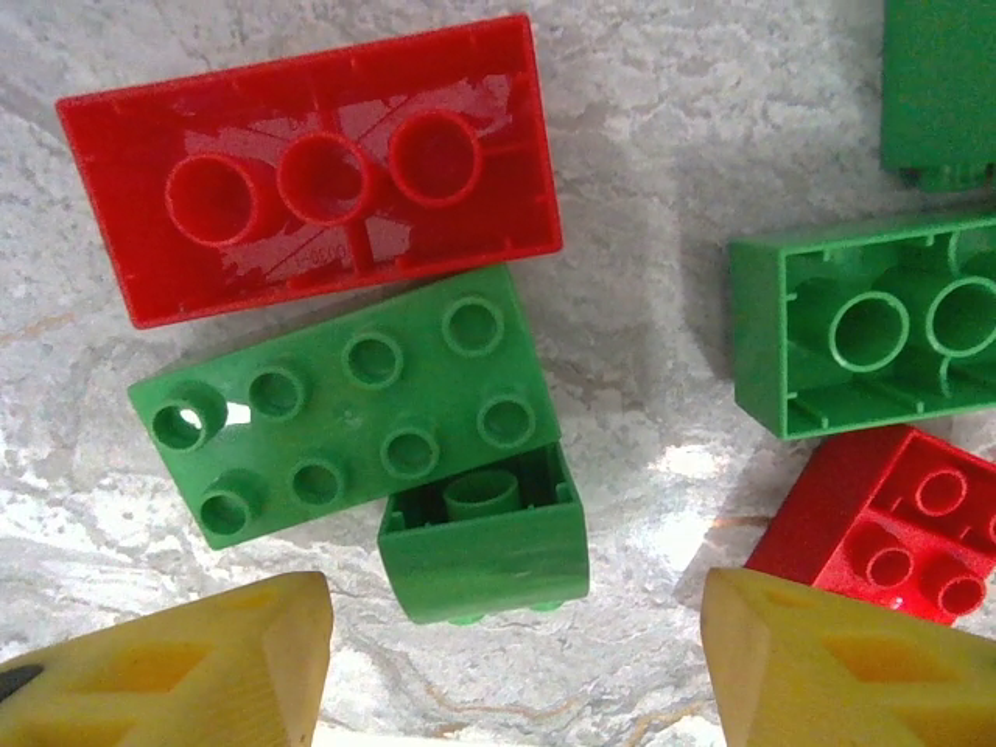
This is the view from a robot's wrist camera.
**Starting at the long red brick near column 312, row 171 in the picture, would you move down or up to reach the small green brick near column 483, row 536?**
Down.

**left or right: which way does the studded red brick near column 887, row 522 go to reach the long red brick near column 312, row 171?**
Left.

**relative to the glossy green eight-stud brick near column 344, row 400, is the hollow green brick near column 864, row 335 left or right in the picture?**
Right.

**Horizontally in the photo, is the path from the small green brick near column 483, row 536 to the hollow green brick near column 864, row 335 to the right or to the left?**
Right.

**Vertically in the image, from the glossy green eight-stud brick near column 344, row 400 to the studded red brick near column 887, row 522: up or down?**
Down.

